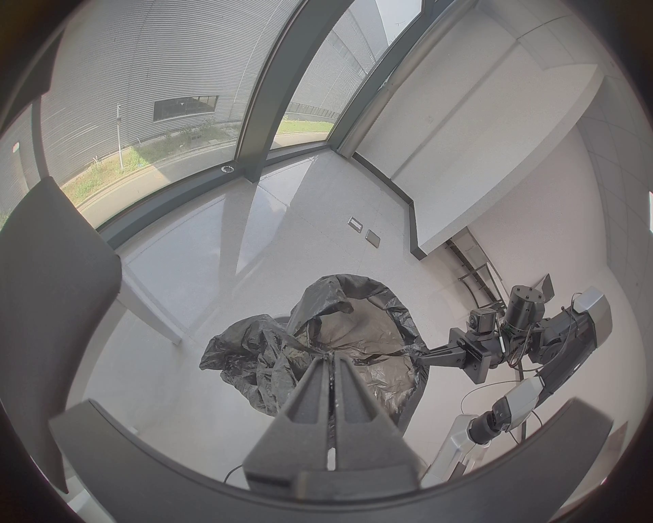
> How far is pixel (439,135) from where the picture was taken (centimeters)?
Approximately 165.1 centimeters.
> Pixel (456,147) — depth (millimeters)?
I'd estimate 1637 millimeters.
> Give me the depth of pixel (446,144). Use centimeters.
It's 167.9 centimeters away.
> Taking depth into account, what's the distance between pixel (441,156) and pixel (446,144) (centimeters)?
They're about 16.8 centimeters apart.
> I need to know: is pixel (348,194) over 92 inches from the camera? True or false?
False
